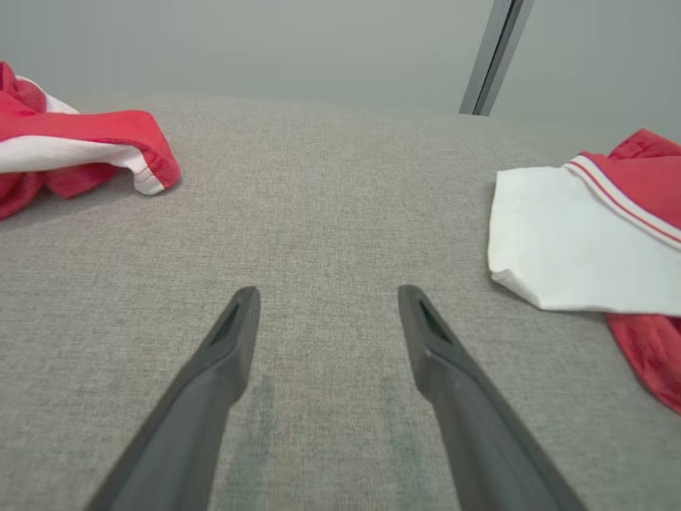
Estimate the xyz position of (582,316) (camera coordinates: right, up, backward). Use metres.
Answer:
(0.117, -0.029, -0.164)

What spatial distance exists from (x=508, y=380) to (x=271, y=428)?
95mm

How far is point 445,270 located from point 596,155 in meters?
0.163

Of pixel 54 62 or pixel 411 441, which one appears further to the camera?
pixel 54 62

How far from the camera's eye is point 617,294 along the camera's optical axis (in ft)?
0.526

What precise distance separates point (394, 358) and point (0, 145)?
0.684ft

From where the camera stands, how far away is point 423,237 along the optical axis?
0.639 feet

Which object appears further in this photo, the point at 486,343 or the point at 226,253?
the point at 226,253

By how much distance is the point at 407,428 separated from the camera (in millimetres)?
123

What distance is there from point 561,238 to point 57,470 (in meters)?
0.245

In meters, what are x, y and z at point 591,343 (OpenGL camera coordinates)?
(0.114, -0.040, -0.153)

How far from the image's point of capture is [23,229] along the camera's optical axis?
0.177 metres

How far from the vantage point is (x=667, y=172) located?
21.5 centimetres

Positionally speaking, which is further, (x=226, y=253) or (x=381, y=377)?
(x=226, y=253)

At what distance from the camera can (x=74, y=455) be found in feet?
0.351

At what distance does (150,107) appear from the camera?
31.6cm

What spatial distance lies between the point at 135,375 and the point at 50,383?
0.031 meters

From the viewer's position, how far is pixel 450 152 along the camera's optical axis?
11.08 inches

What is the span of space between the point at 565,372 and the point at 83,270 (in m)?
0.221

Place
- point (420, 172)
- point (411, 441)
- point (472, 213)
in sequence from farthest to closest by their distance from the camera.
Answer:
point (420, 172) → point (472, 213) → point (411, 441)

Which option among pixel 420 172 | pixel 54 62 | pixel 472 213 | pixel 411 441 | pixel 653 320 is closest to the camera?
pixel 411 441

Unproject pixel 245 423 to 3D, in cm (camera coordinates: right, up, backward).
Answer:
(-3.4, -6.0, -11.9)

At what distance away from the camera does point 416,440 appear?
120mm
